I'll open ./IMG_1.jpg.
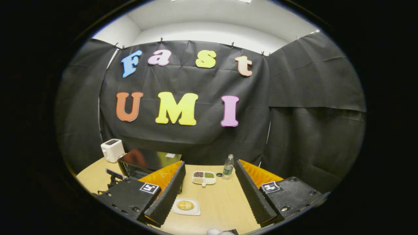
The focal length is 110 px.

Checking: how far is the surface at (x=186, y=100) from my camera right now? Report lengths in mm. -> 858
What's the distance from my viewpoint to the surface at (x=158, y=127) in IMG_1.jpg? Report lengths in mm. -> 819
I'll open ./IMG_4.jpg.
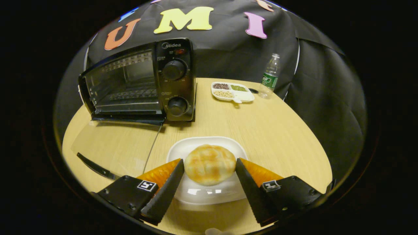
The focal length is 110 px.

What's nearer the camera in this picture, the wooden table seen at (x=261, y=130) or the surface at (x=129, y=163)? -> surface at (x=129, y=163)
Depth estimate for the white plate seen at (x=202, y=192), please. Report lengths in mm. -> 135
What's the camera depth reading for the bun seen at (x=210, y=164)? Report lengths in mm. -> 127
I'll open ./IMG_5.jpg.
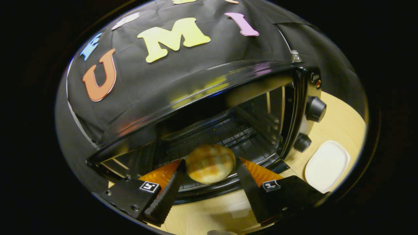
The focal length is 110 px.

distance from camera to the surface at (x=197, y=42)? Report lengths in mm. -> 375
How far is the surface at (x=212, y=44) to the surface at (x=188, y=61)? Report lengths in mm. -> 161
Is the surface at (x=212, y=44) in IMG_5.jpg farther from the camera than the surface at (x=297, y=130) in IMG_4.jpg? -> yes
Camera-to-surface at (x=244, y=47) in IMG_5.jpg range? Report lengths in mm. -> 439
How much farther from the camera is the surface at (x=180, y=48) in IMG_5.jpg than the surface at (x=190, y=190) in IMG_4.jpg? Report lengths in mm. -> 235
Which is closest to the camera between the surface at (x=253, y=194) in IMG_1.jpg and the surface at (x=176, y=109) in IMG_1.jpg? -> surface at (x=253, y=194) in IMG_1.jpg
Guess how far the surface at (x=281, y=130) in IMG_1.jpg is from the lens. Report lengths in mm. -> 807
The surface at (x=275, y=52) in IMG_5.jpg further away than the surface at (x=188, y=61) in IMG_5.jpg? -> yes
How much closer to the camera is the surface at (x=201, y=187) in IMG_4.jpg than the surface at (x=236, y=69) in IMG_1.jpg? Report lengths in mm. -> 753
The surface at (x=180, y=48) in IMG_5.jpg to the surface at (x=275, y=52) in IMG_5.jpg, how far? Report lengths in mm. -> 655
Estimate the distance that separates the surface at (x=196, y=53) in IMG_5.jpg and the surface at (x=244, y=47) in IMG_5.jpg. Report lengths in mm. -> 289
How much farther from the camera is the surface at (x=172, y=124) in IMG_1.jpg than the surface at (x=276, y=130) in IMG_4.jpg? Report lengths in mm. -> 569
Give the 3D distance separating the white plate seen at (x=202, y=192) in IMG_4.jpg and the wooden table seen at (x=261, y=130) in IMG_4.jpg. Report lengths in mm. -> 237
